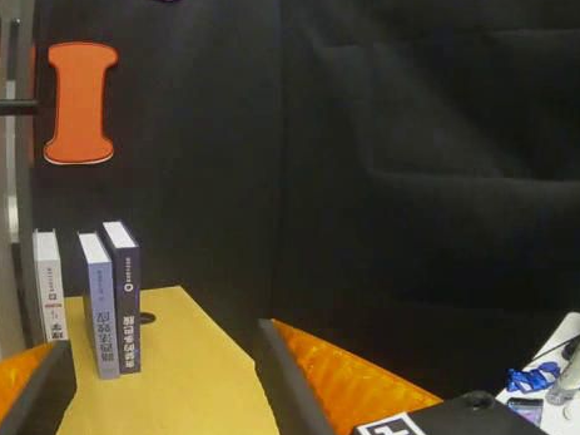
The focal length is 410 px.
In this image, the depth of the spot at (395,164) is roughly 99.4 cm.
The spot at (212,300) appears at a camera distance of 112.5 cm.
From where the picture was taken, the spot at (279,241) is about 119.9 cm away.
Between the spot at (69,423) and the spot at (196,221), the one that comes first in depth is the spot at (69,423).
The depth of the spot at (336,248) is 111.0 cm.
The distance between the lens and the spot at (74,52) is 72.8 cm.
